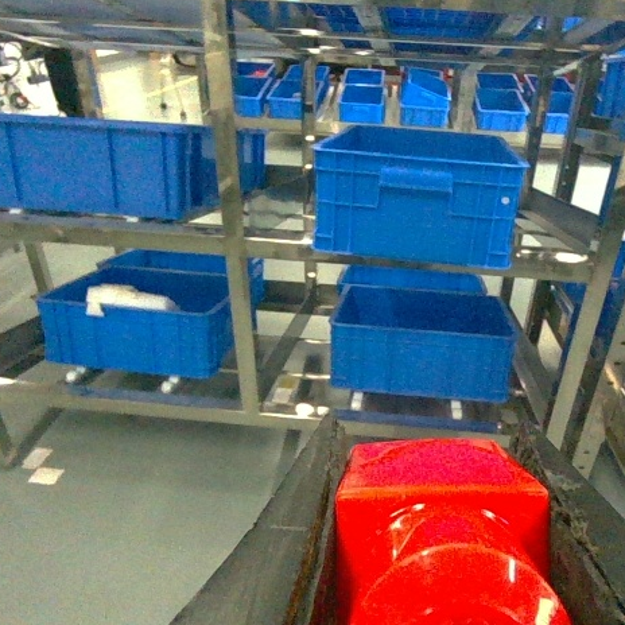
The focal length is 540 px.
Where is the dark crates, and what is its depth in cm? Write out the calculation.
Location: (415, 195)
Endpoints: (315, 185), (517, 205)
Span in the image = sqrt((517 - 315)**2 + (205 - 185)**2) = 203 px
Real span ~ 30.4 cm
Distance from the camera = focal length * real span / span in the image = 540 * 30.4 / 203 = 80.9 cm
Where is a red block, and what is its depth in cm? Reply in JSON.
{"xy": [438, 519], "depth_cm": 7.3}
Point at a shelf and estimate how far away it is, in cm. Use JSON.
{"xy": [226, 236], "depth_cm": 94.8}
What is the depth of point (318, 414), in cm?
120.2
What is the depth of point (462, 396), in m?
1.24
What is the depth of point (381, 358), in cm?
122.2
